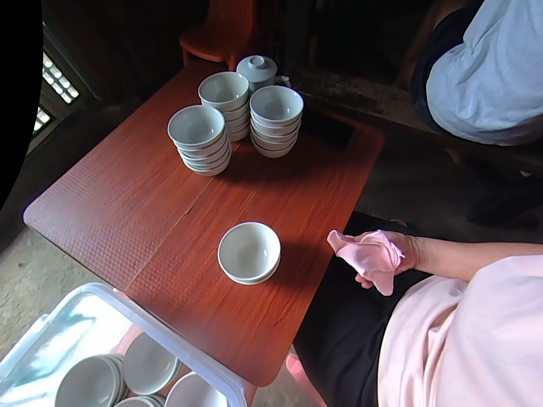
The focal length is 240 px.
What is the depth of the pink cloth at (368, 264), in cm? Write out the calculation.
Edges: (328, 235), (393, 290)
Physical size ≈ 15.1 cm
Size in pixels = √((393 - 328)² + (290 - 235)²) = 85 px
Distance from the camera = focal length × physical size / size in pixels = 240 × 15.1 / 85 = 42.6 cm
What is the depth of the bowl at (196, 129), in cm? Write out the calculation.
Edges: (167, 127), (225, 127)
Physical size ≈ 10.9 cm
Size in pixels = 225 - 167 = 58 px
Distance from the camera = focal length × physical size / size in pixels = 240 × 10.9 / 58 = 45.1 cm
